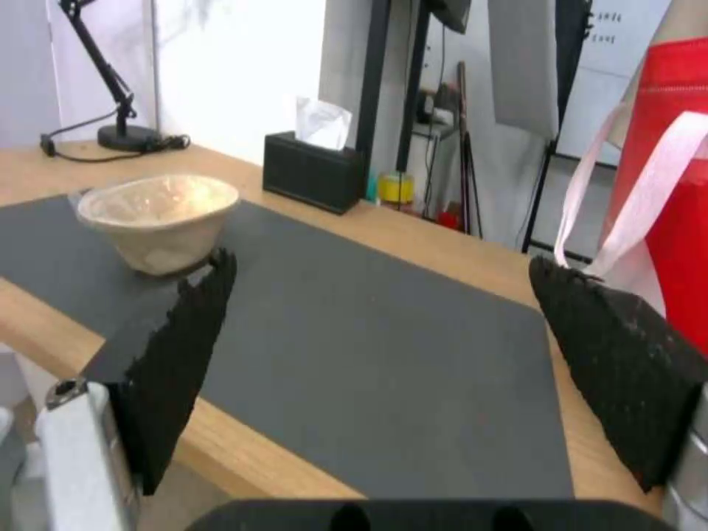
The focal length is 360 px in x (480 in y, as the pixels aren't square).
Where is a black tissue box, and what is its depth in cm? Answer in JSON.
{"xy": [316, 175], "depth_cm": 76.0}
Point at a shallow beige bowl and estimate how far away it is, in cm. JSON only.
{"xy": [190, 203], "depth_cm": 54.7}
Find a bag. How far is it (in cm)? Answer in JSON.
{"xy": [653, 255], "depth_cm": 28.4}
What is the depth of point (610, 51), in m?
2.20
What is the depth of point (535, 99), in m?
1.65
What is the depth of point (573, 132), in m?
2.56
